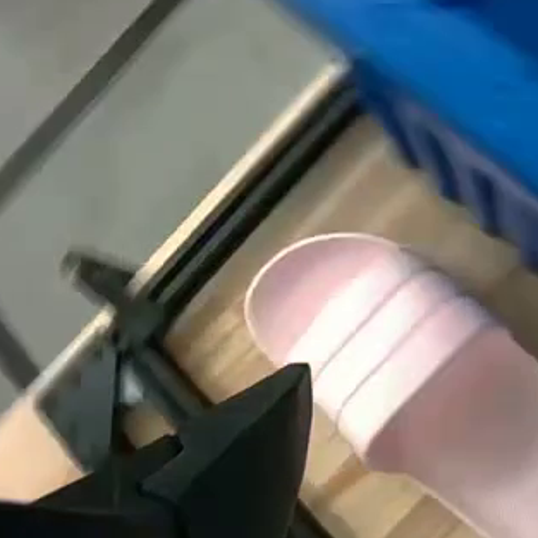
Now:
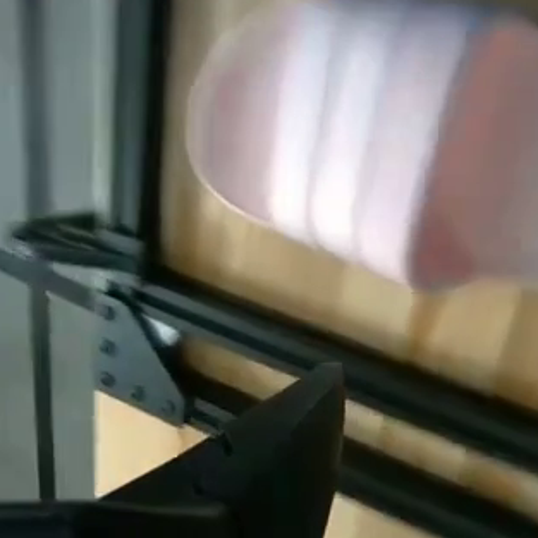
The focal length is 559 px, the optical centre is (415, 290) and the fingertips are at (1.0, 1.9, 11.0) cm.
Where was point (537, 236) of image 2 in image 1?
[448, 466]
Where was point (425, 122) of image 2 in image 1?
[429, 364]
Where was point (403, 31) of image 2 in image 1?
[445, 301]
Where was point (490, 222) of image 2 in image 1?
[430, 440]
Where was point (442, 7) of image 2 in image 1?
[470, 299]
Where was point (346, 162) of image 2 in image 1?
[364, 355]
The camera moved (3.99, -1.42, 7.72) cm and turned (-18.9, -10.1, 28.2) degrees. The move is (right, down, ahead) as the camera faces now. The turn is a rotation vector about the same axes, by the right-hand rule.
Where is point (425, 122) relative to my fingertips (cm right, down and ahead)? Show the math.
Match in image 1: (429, 364)
Lens distortion: small
Without the rotation = (429, 364) rotated by (18.9, 10.1, -28.2) degrees = (516, 143)
Shift in x = 516 - 425 = 91 px
Pixels from centre = 516 - 415 = 101 px
Depth = (focal length * move right - pixels from centre * move ahead) / shift = (559 * 3.99 - 101 * 7.72) / 91 = (2230.41 - 779.72) / 91 = 1450.69 / 91 = 15.9 cm
Right of the camera = (x - centre x) * depth / focal length = (425 - 415) * 15.9 / 559 = 0.3 cm
Down from the camera = (y - centre y) * depth / focal length = (122 - 290) * 15.9 / 559 = -4.8 cm
From the fingertips = (right, down, depth) - fingertips = (0.3, -4.8, 15.9) - (1.0, 1.9, 11.0) = (-0.7, -6.7, 4.9) cm
Would closing now pinch that exact spot? no
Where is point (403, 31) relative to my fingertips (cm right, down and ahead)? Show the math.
Match in image 1: (445, 301)
Lens distortion: small
Without the rotation = (445, 301) rotated by (18.9, 10.1, -28.2) degrees = (501, 73)
Shift in x = 501 - 403 = 98 px
Pixels from centre = 501 - 415 = 86 px
Depth = (focal length * move right - pixels from centre * move ahead) / shift = (559 * 3.99 - 86 * 7.72) / 98 = (2230.41 - 663.92) / 98 = 1566.49 / 98 = 16.0 cm
Right of the camera = (x - centre x) * depth / focal length = (403 - 415) * 16.0 / 559 = -0.3 cm
Down from the camera = (y - centre y) * depth / focal length = (31 - 290) * 16.0 / 559 = -7.4 cm
From the fingertips = (right, down, depth) - fingertips = (-0.3, -7.4, 16.0) - (1.0, 1.9, 11.0) = (-1.3, -9.3, 5.0) cm
Would closing now pinch that exact spot? no
